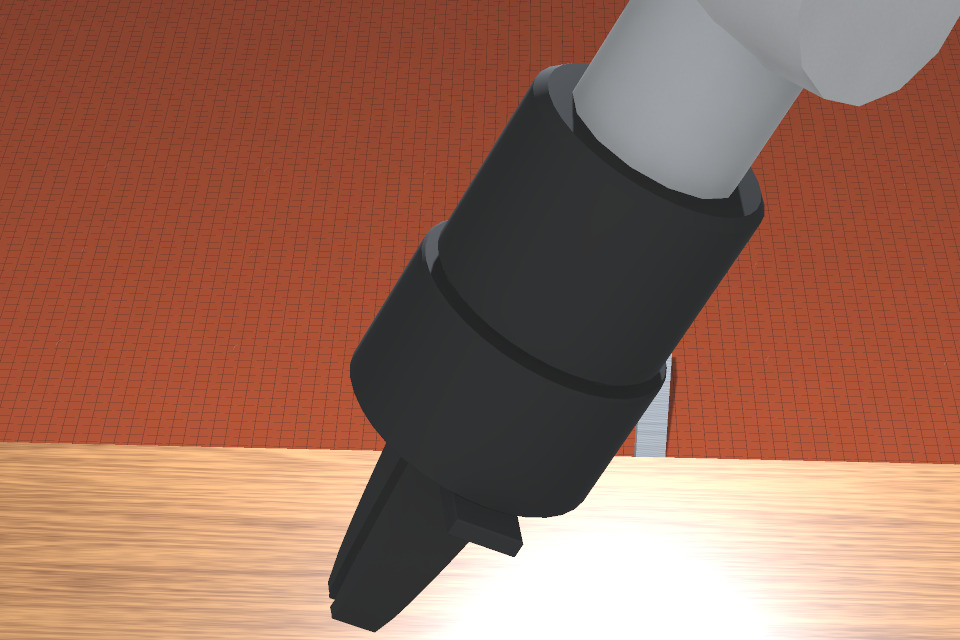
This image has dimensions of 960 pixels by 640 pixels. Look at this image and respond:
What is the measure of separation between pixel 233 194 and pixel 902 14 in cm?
268.0

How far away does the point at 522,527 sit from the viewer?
147.5 centimetres

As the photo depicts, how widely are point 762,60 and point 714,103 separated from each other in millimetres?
18

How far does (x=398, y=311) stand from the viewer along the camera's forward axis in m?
0.757

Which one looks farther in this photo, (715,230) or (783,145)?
(783,145)

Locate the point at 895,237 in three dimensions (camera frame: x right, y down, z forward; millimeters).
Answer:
(509, -101, 3275)

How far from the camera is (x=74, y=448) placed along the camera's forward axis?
1.530 m

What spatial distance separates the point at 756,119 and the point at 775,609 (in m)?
0.742

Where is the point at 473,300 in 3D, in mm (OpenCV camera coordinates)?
(-2, -5, 737)

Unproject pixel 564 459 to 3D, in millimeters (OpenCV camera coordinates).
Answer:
(24, 39, 752)

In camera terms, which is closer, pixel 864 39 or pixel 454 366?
pixel 864 39

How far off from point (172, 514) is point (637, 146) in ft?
2.658

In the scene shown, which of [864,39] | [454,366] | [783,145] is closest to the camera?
[864,39]

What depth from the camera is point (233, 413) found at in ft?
9.651

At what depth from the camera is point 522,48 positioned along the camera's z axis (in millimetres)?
3680

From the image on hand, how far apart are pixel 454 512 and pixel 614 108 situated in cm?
12.3

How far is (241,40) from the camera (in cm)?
368.8

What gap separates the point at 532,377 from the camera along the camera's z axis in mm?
733

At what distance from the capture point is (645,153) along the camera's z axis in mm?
713

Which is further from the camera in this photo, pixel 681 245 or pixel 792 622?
pixel 792 622

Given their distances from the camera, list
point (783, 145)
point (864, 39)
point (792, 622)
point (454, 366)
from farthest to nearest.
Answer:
point (783, 145) > point (792, 622) > point (454, 366) > point (864, 39)

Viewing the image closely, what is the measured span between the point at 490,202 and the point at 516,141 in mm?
18

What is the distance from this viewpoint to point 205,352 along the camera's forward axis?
3041 millimetres
